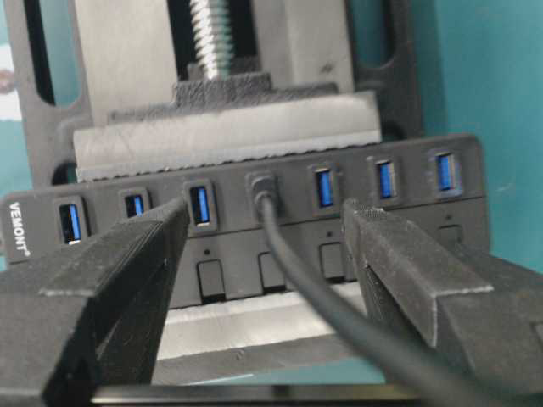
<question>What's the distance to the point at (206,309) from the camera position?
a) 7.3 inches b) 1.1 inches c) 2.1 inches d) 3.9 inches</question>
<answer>a</answer>
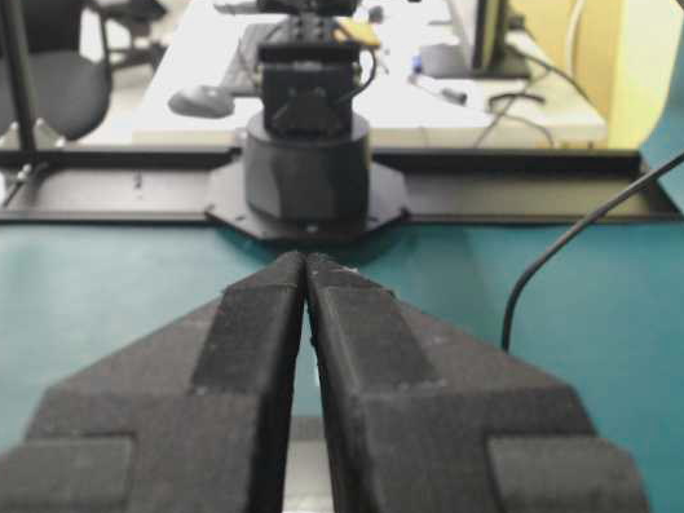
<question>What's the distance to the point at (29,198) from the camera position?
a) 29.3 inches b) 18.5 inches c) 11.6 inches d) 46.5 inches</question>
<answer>a</answer>
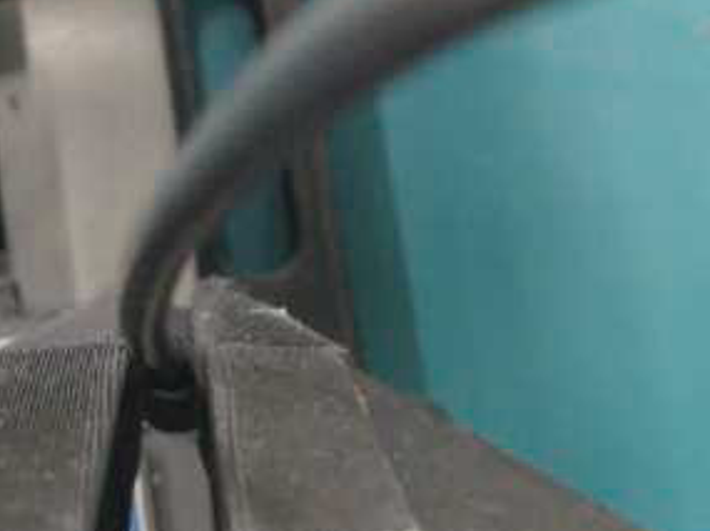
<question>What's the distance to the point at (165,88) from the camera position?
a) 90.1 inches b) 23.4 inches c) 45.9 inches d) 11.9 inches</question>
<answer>d</answer>
